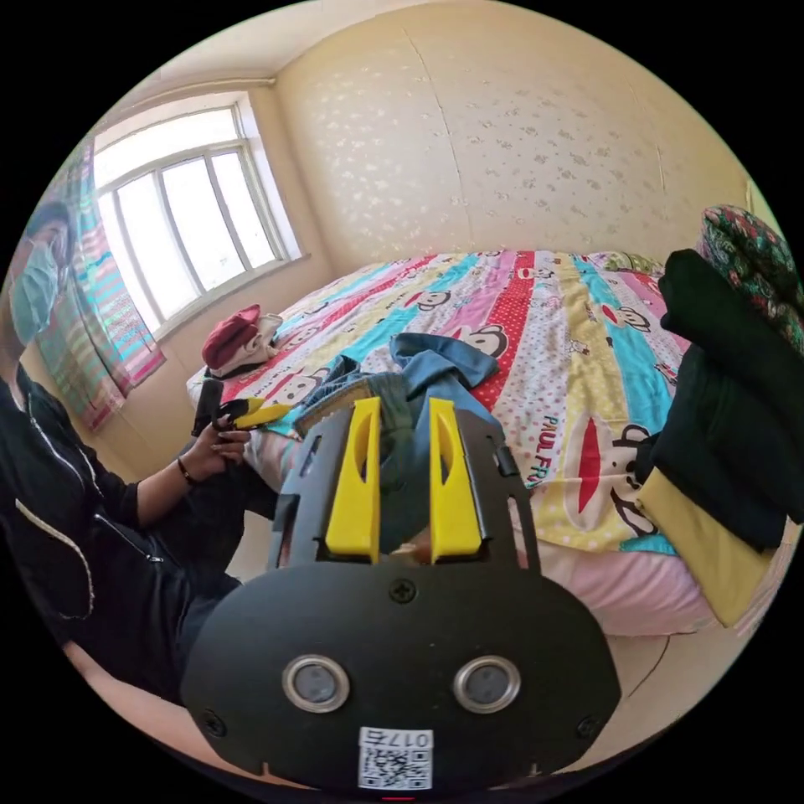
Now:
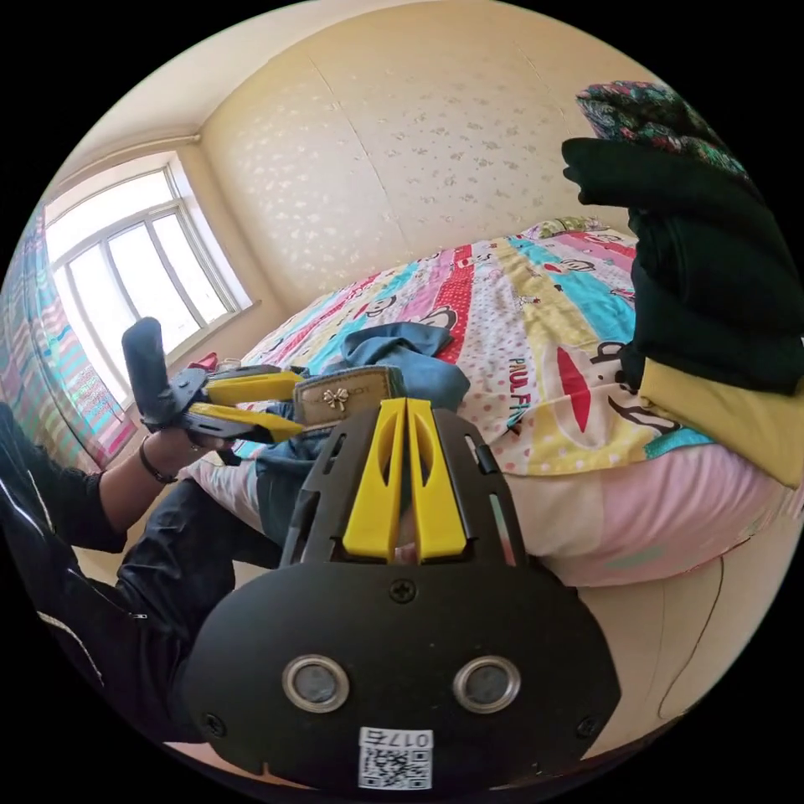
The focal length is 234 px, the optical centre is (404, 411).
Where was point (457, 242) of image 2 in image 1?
[521, 245]
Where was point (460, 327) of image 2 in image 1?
[508, 357]
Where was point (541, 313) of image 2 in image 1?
[586, 369]
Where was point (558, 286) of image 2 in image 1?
[609, 340]
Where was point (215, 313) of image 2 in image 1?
[263, 258]
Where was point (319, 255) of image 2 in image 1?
[379, 223]
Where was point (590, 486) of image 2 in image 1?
[567, 557]
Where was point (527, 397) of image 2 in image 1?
[548, 461]
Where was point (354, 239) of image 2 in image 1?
[418, 216]
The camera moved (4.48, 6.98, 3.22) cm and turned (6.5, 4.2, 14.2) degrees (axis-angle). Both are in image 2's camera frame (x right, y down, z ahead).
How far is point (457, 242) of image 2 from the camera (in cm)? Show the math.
In image 1: (521, 245)
Lens distortion: too large to triangulate
Depth by eye ≈ 140.2 cm
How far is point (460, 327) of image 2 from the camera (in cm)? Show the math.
In image 1: (508, 357)
Lens distortion: too large to triangulate
Depth by eye ≈ 47.4 cm
